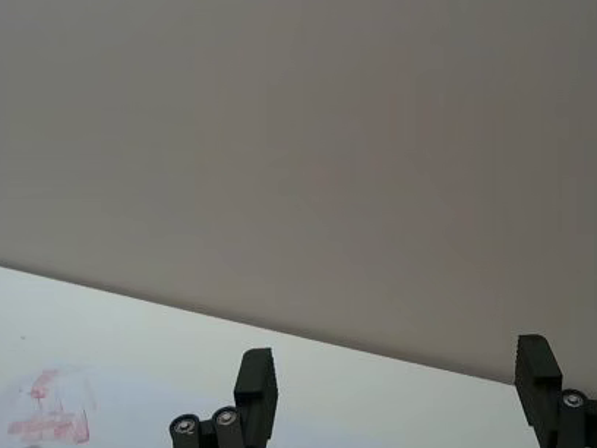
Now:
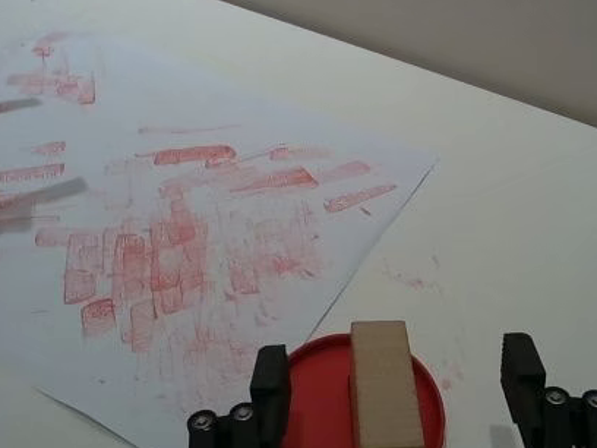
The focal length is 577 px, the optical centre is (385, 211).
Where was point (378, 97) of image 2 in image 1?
[329, 390]
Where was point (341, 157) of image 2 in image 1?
out of view
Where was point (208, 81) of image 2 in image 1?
[185, 399]
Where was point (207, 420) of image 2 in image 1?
on the gripper
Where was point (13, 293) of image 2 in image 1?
out of view
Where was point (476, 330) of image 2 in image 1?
out of view
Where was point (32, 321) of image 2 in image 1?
out of view
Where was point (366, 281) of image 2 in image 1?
out of view
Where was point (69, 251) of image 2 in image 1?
out of view
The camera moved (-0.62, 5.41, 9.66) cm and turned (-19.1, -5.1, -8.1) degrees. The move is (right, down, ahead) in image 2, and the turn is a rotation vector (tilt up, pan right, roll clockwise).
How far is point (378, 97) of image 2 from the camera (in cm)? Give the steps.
Same point in image 1: (329, 390)
Lens distortion: small
With the camera's turn undone = (329, 390) rotated by (19.1, 5.1, 8.1) degrees = (372, 187)
Shift in y = 187 − 97 = 90 px
Pixels from centre = 187 − 211 = -24 px
Depth = (focal length × move down − pixels from centre × move ahead) ÷ shift = (577 × 5.41 − (-24) × 9.66) ÷ 90 = (3121.57 − (-231.84)) ÷ 90 = 3353.41 ÷ 90 = 37.3 cm
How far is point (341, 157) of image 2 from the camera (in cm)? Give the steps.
Same point in image 1: out of view, so can't triangulate
Depth by eye ≈ 32.1 cm
